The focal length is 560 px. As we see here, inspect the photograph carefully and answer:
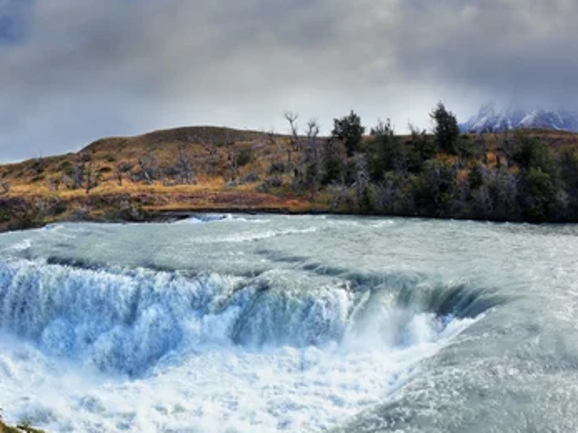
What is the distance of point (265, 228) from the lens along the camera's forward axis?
3981 centimetres

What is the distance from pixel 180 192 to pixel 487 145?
38.8 meters

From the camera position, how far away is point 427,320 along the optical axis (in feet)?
66.2

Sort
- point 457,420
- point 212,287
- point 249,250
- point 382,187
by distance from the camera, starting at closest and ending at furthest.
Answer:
point 457,420
point 212,287
point 249,250
point 382,187

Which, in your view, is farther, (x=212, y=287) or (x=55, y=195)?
(x=55, y=195)

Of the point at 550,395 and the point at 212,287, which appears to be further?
the point at 212,287

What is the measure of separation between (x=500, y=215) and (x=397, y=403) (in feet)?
115

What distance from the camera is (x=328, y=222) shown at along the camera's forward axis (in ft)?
146

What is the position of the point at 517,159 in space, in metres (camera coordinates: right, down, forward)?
(21.69, -5.54, 58.21)

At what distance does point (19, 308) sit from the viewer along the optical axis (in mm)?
24762

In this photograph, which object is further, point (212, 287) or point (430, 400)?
point (212, 287)

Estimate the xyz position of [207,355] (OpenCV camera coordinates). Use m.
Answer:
(-2.92, 4.94, 19.82)

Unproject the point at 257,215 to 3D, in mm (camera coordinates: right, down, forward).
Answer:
(-2890, -62, 49873)

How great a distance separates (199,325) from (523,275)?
529 inches

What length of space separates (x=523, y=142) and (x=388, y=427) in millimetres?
50345

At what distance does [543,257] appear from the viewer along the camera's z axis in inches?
1142

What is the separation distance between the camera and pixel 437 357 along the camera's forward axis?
57.9ft

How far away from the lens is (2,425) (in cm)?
1114

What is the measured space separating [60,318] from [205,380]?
9288 mm

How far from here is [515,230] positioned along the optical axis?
39925 millimetres

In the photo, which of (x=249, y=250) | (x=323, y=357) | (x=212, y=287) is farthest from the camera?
(x=249, y=250)

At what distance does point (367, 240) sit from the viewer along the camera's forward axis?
33486 mm

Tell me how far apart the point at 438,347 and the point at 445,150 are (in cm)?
5666
